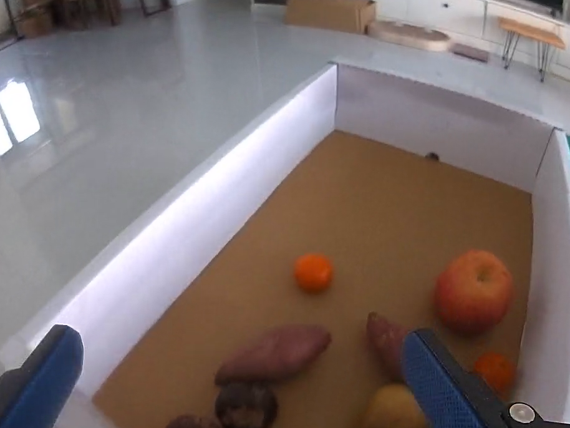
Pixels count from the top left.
When adding a border on one side to centre the red apple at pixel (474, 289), which side gets the border, right or left?
=> Right.
Suppose a fan blew on the red apple from the side that faces the centre of the picture. Which way would it get pushed, right or left?
=> Right.
